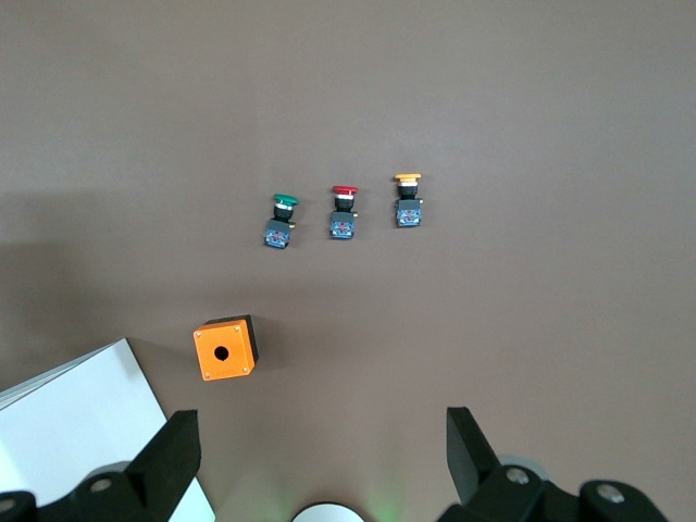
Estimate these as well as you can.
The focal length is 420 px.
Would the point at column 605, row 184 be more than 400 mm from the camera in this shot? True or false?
True
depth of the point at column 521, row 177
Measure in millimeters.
643 mm
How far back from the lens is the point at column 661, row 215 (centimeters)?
64.7 cm
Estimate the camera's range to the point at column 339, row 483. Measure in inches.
28.3 in
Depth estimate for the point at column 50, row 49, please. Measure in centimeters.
62.7 cm
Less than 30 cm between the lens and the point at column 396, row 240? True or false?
False
